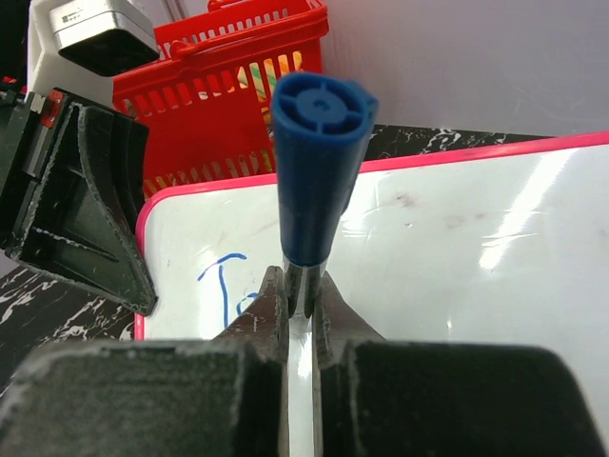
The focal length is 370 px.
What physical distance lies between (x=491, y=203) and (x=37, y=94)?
236 mm

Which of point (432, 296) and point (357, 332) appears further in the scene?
point (432, 296)

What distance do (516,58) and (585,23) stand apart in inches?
3.03

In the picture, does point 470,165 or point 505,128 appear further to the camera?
point 505,128

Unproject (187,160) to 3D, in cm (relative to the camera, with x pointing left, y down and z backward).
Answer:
(14.7, -8.8, -45.5)

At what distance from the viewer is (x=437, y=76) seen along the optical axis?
0.56 m

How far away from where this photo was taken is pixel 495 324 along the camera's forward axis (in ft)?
0.57

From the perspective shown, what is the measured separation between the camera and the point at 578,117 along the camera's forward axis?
19.49 inches

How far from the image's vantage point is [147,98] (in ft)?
1.28

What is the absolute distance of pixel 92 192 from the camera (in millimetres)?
207

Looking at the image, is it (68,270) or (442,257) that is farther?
(68,270)

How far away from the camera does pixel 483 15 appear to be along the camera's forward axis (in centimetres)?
48.0

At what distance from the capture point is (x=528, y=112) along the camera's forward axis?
1.724 feet

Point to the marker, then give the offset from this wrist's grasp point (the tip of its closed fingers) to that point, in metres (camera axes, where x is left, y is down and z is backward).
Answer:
(319, 162), offset (-0.003, -0.029, 0.100)

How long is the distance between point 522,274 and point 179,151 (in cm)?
39.0

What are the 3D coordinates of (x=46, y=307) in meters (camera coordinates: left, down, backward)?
(0.354, 0.100, -0.497)

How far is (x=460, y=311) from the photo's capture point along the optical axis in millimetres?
177

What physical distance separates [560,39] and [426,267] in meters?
0.45
